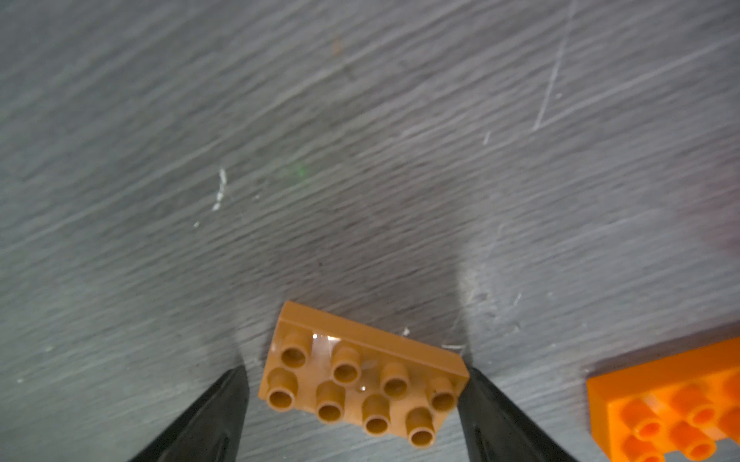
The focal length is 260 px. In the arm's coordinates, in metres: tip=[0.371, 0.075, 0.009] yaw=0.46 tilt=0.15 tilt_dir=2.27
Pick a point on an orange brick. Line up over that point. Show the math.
Orange brick: pixel (345, 371)
Spot straight below the gripper: (362, 380)
Offset right in the picture ≈ -0.005 m
Offset up in the picture ≈ 0.015 m
Picture right, in the arm's axes = (cos(yaw), sin(yaw)) = (cos(0.46), sin(0.46)) = (0.896, 0.444)
Picture up, in the arm's axes = (-sin(yaw), cos(yaw)) = (-0.444, 0.896)
Move = offset right · picture right + offset up · picture up = -0.005 · (0.896, 0.444) + 0.015 · (-0.444, 0.896) = (-0.011, 0.011) m
New position = tip + move = (0.371, 0.075) + (-0.011, 0.011) = (0.360, 0.086) m
Length of the move = √((-0.011)² + 0.011²) = 0.016 m
Lined up already (within 0.02 m)? 0.016 < 0.02, so yes
